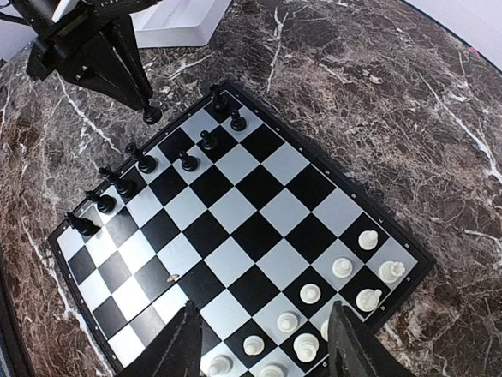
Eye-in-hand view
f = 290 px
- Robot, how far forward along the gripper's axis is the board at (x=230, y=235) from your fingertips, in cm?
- Approximately 13.5 centimeters.
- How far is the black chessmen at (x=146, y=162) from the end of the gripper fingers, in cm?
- Approximately 22.8 centimeters.
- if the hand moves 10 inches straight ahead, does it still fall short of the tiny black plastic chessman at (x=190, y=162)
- Nope.
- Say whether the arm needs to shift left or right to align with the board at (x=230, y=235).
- Left.
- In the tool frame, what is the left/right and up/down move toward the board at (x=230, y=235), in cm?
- Left 2.9 centimeters, down 6.6 centimeters.
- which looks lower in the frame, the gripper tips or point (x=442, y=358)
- Point (x=442, y=358).
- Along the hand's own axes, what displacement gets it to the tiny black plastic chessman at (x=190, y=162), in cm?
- Left 7.0 centimeters, down 2.2 centimeters, forward 18.8 centimeters.
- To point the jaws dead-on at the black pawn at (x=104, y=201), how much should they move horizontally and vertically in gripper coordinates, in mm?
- Left 160 millimeters, down 54 millimeters.
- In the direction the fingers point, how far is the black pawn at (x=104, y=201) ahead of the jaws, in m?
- Approximately 0.164 meters.
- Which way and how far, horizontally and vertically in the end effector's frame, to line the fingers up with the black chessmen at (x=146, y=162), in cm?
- Left 11.8 centimeters, down 2.5 centimeters.
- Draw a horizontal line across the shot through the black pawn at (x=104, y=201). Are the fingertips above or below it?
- Below.
